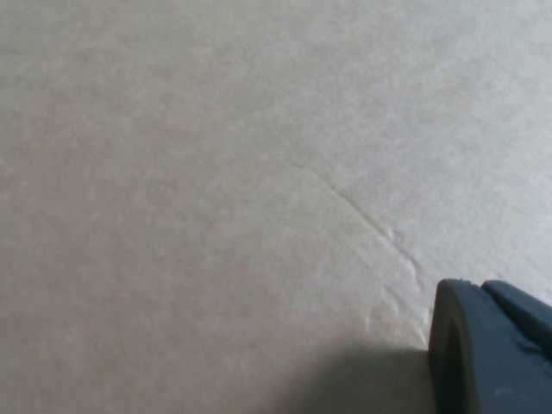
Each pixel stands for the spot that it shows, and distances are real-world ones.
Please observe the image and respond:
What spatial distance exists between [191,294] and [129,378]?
0.021 meters

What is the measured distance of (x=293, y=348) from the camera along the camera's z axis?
11.3 cm

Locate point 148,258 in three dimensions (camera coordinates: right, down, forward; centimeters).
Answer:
(-2.8, 1.0, 11.9)

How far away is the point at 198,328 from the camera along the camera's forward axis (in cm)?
11.2

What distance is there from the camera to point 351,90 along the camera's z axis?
15.4 centimetres

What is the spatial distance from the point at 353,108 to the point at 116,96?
66 mm

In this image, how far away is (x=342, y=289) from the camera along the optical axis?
4.69 inches

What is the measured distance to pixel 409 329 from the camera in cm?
12.0

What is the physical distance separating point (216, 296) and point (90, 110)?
0.061 metres

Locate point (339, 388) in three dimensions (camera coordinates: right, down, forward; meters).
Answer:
(0.014, 0.037, 0.110)

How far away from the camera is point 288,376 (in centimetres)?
11.0

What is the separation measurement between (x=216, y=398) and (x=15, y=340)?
0.042 meters

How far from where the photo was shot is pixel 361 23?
0.172 meters

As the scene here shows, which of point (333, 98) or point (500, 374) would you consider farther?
point (333, 98)

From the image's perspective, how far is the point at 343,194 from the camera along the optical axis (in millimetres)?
132

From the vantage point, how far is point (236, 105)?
5.63 inches

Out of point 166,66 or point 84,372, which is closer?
point 84,372

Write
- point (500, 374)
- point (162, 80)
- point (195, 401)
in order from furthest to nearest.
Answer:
point (162, 80) > point (195, 401) > point (500, 374)

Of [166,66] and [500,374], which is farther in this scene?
[166,66]

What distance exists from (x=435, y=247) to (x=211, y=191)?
57 millimetres

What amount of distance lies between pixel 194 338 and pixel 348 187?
5.4 cm

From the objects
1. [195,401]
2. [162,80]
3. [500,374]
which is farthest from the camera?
[162,80]

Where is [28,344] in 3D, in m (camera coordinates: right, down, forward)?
(-0.049, 0.026, 0.106)
